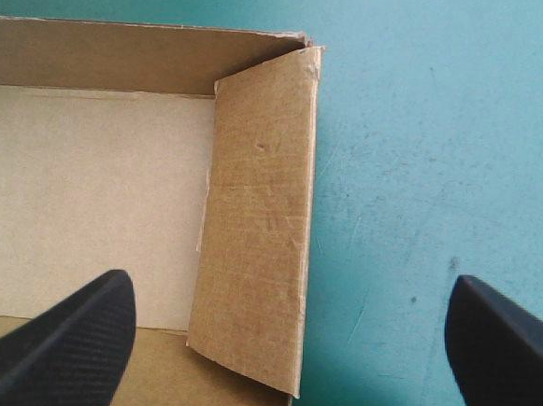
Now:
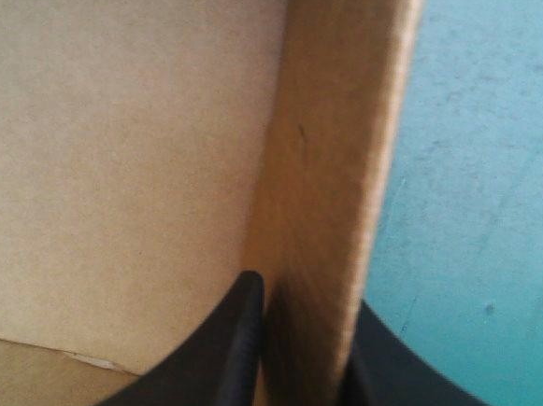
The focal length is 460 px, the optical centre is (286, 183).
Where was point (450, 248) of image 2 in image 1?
[388, 259]
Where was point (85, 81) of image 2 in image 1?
[190, 157]
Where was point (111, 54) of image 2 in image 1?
[205, 144]
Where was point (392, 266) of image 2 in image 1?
[354, 269]
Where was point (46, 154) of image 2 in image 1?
[163, 195]
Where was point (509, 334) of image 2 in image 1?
[427, 318]
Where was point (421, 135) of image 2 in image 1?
[369, 192]
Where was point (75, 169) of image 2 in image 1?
[177, 203]
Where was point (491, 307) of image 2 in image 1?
[415, 299]
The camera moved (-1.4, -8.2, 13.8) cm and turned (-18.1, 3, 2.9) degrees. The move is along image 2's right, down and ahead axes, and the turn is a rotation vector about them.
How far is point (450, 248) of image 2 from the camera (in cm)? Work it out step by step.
Same point in image 1: (388, 259)
Lens distortion: small
Without the rotation = (388, 259) rotated by (18.1, -3, -2.9) degrees = (363, 108)
Shift in y = 108 − 248 = -140 px
Pixels from centre = 108 − 183 = -75 px
Depth = (focal length × move down − pixels from centre × move ahead) ÷ shift = (460 × (-8.2) − (-75) × 13.8) ÷ (-140) = (-3772 − (-1035)) ÷ (-140) = -2737 ÷ (-140) = 19.6 cm
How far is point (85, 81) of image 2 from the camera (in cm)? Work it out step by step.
Same point in image 1: (190, 157)
Lens distortion: small
Without the rotation = (190, 157) rotated by (18.1, -3, -2.9) degrees = (151, 8)
Shift in y = 8 − 81 = -73 px
Pixels from centre = 8 − 183 = -175 px
Depth = (focal length × move down − pixels from centre × move ahead) ÷ shift = (460 × (-8.2) − (-175) × 13.8) ÷ (-73) = (-3772 − (-2415)) ÷ (-73) = -1357 ÷ (-73) = 18.6 cm
